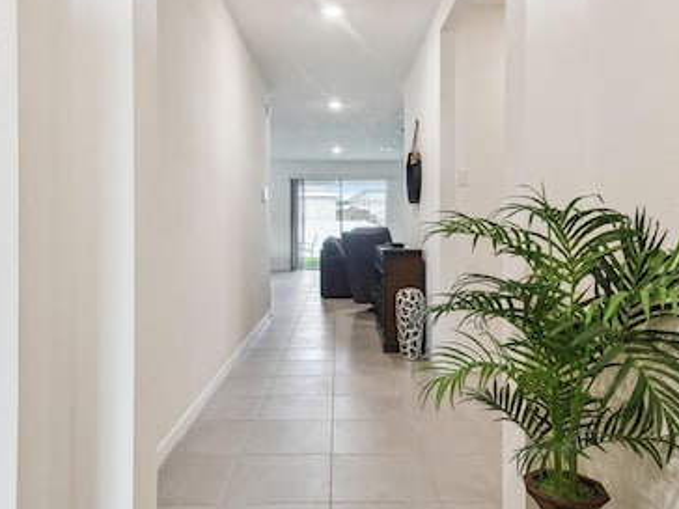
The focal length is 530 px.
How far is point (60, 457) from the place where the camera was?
5.13ft

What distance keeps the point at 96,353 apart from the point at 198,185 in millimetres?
1666

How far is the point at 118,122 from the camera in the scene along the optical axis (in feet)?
5.23

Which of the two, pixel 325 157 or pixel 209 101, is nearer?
pixel 209 101

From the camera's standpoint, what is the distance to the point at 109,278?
1.61m

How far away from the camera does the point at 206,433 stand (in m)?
2.84

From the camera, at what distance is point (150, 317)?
1758mm

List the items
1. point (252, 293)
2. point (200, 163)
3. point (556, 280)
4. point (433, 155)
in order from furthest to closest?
point (252, 293) > point (433, 155) > point (200, 163) > point (556, 280)

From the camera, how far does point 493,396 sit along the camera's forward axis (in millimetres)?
1480

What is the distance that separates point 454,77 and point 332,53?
4.52ft

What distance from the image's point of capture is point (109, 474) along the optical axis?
163 centimetres

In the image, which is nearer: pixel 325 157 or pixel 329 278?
pixel 329 278

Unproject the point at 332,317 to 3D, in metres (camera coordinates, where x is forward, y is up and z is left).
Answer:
(6.47, -0.76, 0.08)

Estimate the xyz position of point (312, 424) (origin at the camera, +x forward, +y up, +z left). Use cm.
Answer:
(299, -95, 15)

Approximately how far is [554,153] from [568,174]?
8 centimetres

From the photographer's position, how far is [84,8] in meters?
1.58

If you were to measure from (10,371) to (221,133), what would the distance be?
2.62 meters

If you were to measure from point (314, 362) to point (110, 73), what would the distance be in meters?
3.15

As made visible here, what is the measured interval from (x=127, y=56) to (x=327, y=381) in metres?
2.76

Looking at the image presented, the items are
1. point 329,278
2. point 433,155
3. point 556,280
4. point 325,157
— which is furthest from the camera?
point 325,157

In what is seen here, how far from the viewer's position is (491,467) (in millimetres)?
2487

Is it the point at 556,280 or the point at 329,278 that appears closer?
the point at 556,280

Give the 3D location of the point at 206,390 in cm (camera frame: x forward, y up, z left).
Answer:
(329, -84, 83)
